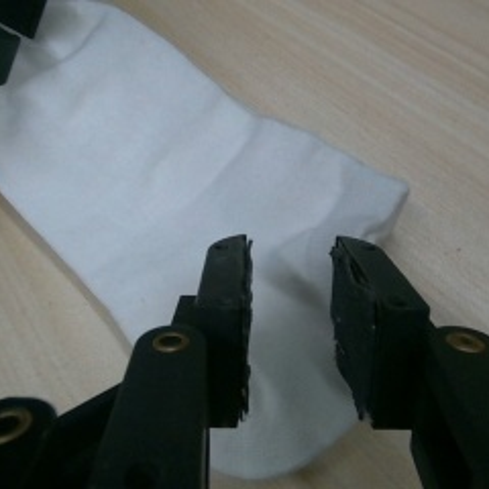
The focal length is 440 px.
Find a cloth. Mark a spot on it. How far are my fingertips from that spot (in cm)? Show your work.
Where the fingertips would meet: at (286, 270), depth ≈ 11.2 cm
Cloth: at (143, 170), depth ≈ 15.2 cm
Forward = object depth − fingertip depth = 15.2 − 11.2 = 4.0 cm
Right of the fingertips ≈ -4.6 cm
Down from the fingertips ≈ -3.2 cm
Distance = √(forward² + right² + down²) = √(4.0² + (-4.6)² + (-3.2)²) = 6.9 cm
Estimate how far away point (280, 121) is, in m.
0.156
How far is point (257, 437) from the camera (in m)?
0.120
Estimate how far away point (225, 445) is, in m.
0.121
